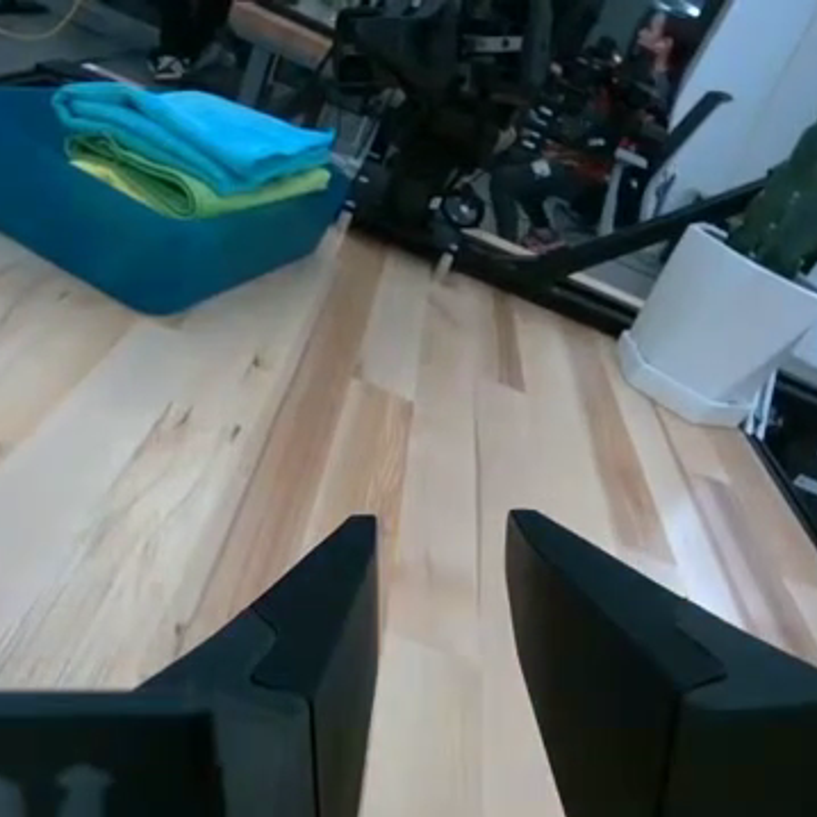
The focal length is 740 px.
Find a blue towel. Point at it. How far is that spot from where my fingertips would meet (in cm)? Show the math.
Where the fingertips would meet: at (439, 547), depth: about 11.0 cm
Blue towel: at (190, 128), depth: about 44.8 cm
Forward = object depth - fingertip depth = 44.8 - 11.0 = 33.8 cm
Right of the fingertips: about -12.0 cm
Down from the fingertips: about -19.6 cm
Straight-line distance = sqrt(forward^2 + right^2 + down^2) = sqrt(33.8^2 + (-12.0)^2 + (-19.6)^2) = 40.9 cm
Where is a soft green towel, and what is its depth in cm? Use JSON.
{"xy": [153, 183], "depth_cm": 44.8}
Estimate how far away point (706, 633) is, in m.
0.068
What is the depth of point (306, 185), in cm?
53.7
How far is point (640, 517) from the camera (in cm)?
47.6
